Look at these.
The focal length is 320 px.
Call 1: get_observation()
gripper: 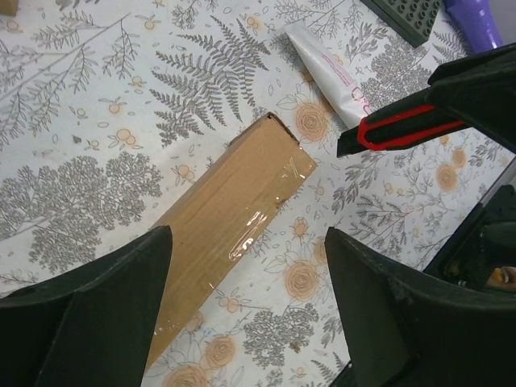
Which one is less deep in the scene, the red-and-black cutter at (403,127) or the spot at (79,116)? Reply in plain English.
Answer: the red-and-black cutter at (403,127)
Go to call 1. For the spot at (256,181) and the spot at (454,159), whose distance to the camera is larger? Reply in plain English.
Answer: I think the spot at (454,159).
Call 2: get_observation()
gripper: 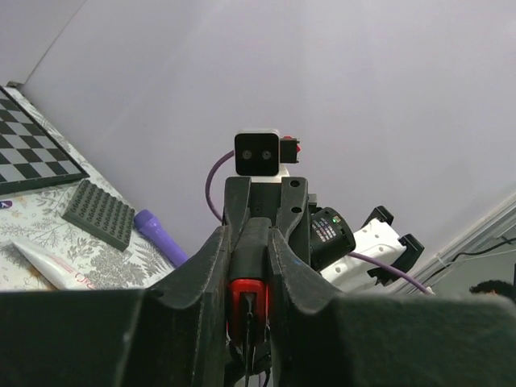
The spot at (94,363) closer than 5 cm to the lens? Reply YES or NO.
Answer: YES
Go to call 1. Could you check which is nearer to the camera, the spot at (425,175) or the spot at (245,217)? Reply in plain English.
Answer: The spot at (245,217).
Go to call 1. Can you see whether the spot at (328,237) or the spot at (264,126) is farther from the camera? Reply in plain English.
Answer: Probably the spot at (264,126).
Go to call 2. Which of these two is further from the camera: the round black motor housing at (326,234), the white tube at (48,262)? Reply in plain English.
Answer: I think the white tube.
